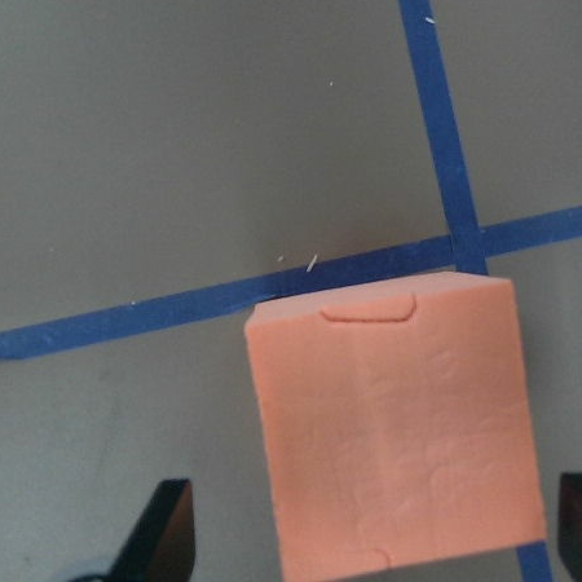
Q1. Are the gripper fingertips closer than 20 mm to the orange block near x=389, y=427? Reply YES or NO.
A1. NO

